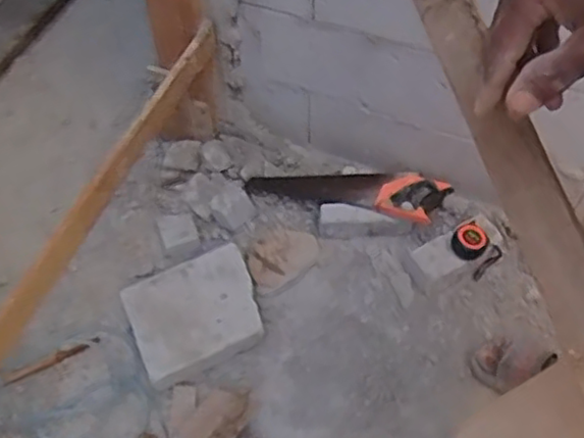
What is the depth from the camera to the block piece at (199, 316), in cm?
133.5
